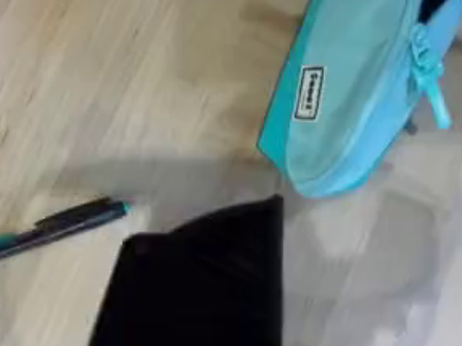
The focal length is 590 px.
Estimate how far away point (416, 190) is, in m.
0.404
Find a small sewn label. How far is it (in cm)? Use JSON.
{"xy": [313, 73], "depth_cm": 35.6}
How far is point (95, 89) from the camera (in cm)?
38.0
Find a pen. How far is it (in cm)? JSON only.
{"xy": [94, 214], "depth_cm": 36.3}
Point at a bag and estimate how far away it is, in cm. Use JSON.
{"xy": [363, 66], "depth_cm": 33.0}
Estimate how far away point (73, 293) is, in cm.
36.5
